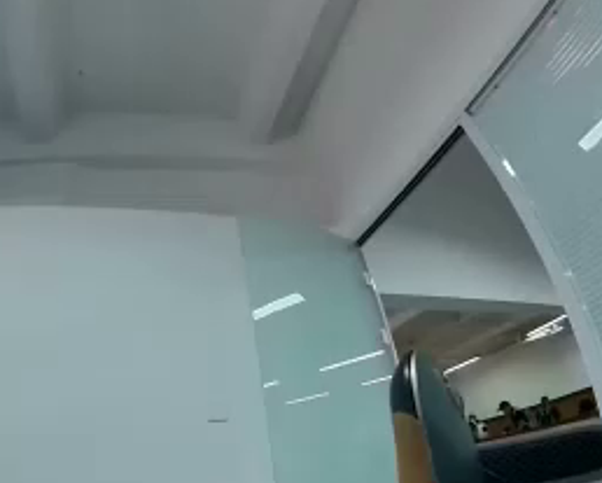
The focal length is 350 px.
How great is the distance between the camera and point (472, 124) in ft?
5.23

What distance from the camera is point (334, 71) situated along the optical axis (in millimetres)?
2647

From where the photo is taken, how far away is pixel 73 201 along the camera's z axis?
5.852 feet

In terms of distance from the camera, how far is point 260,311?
169.9 cm

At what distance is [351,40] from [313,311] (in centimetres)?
189.2

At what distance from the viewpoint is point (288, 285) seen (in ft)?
6.13

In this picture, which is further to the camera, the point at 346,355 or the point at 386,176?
the point at 386,176

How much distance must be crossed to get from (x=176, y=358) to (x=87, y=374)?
15.10 inches

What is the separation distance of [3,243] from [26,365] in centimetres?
63.4

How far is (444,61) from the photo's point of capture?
179.8cm

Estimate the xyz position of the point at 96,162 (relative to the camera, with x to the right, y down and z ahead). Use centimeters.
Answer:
(-124.1, -55.6, 200.4)

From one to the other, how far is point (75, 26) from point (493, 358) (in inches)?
238.14

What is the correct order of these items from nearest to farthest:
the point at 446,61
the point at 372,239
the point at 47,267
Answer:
the point at 47,267 < the point at 446,61 < the point at 372,239

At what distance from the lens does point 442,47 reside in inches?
71.31

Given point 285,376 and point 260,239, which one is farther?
point 260,239

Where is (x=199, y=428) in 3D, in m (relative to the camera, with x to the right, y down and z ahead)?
(-0.387, 0.747, 1.236)

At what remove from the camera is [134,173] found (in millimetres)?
2092

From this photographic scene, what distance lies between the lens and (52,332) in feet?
3.84

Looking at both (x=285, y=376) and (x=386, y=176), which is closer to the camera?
(x=285, y=376)

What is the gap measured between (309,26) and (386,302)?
1.86 meters

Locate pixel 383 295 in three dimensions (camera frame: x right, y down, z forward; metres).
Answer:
(0.559, 0.345, 2.397)

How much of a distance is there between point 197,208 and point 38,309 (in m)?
1.16

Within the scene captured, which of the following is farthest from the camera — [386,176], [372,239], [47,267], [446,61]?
[372,239]
